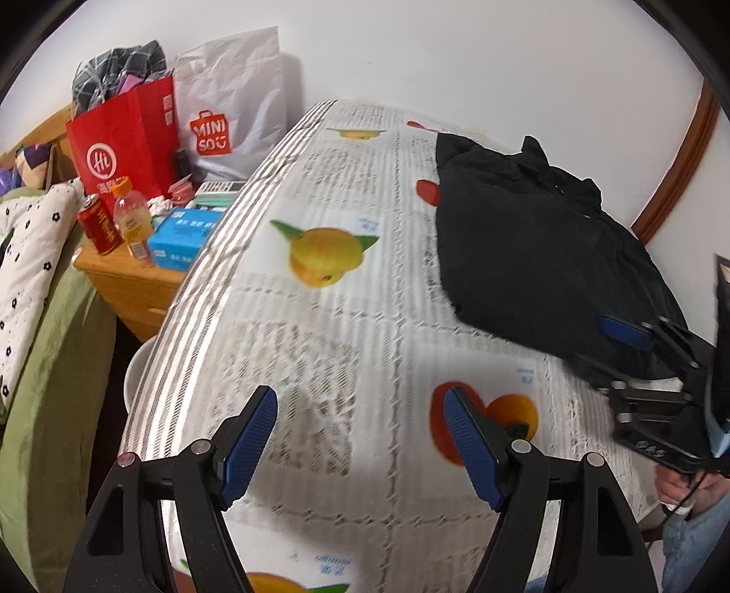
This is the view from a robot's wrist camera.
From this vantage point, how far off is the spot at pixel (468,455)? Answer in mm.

I'd estimate 81mm.

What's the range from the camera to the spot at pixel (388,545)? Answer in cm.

About 10.2cm from the camera.

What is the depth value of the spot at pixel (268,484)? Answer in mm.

Its depth is about 111mm.

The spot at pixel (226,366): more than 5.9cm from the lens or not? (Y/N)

Y

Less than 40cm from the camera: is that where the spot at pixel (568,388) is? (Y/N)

Y

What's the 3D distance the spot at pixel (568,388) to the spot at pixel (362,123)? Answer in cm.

Roughly 43.2cm.

